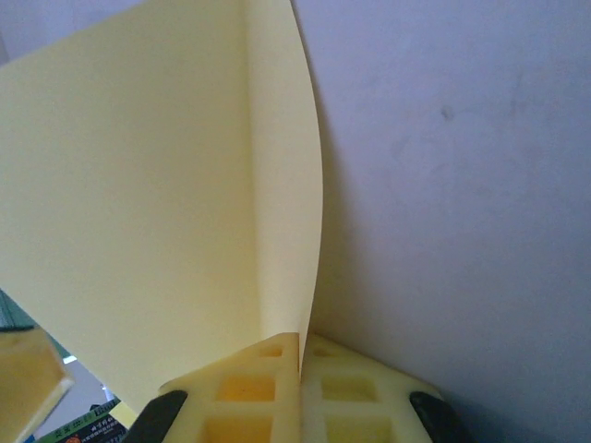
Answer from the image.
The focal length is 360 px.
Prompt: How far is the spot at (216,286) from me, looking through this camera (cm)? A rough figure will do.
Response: Approx. 11 cm

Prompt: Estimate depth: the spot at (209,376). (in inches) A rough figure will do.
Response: Approx. 3 in

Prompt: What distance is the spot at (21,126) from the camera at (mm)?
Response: Approx. 103 mm

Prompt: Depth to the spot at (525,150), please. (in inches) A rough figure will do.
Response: Approx. 2 in

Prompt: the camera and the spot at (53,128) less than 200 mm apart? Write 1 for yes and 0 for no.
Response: 1

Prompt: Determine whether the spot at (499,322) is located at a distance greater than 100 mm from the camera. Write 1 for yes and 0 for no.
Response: 0

